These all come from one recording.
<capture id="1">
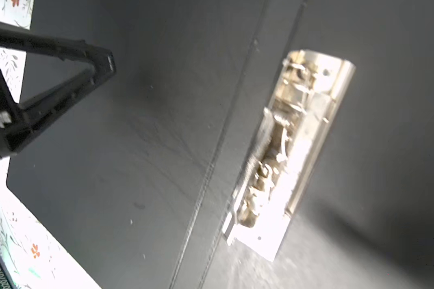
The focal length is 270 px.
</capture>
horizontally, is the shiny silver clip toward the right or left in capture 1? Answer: right
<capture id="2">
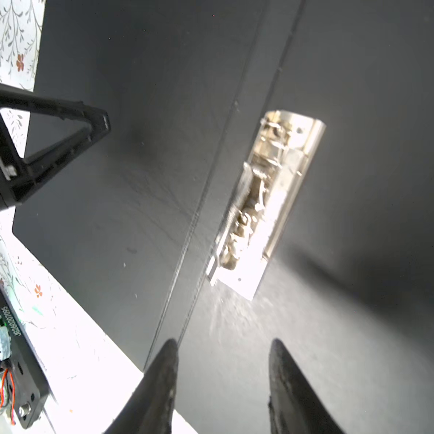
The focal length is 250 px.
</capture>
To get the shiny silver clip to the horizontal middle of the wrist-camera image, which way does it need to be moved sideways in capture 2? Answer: left
